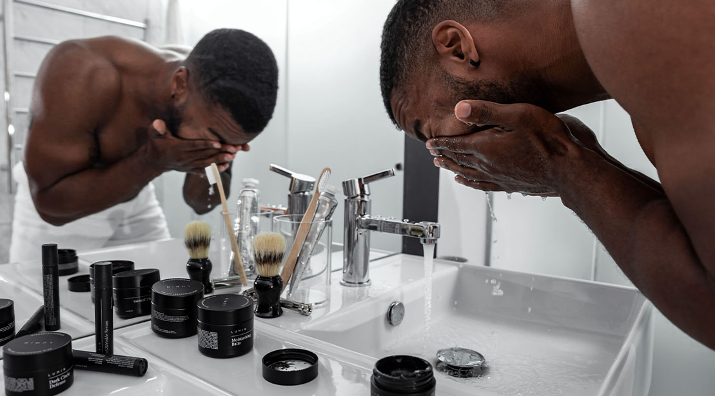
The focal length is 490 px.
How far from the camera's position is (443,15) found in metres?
0.69

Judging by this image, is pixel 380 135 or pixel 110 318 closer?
pixel 110 318

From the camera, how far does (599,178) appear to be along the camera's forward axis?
21.2 inches

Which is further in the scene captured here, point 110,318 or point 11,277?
point 11,277

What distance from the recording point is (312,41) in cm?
131

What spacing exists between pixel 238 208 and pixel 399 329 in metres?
0.43

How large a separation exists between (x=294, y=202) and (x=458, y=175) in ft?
1.39

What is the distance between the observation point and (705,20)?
40 cm

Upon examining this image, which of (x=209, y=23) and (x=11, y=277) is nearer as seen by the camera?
(x=11, y=277)

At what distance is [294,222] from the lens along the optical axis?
0.91 metres

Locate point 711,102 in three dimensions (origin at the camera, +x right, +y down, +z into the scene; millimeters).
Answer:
(282, -76, 389)

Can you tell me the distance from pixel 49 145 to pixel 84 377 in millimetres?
463

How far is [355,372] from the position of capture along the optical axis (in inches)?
24.5

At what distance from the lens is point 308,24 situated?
4.30 feet

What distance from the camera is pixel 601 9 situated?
0.45 metres

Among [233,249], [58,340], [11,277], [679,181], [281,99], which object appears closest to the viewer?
[679,181]

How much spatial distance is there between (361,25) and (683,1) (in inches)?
38.5

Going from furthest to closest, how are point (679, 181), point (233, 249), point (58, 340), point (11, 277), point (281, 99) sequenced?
1. point (281, 99)
2. point (233, 249)
3. point (11, 277)
4. point (58, 340)
5. point (679, 181)

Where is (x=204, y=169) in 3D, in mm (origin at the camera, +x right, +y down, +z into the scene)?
(-331, -61, 1054)

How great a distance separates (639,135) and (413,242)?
714 millimetres

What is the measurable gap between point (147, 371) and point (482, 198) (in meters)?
0.96

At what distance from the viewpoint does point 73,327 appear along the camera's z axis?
741mm

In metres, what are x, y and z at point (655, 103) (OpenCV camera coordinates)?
(0.25, -0.08, 0.42)
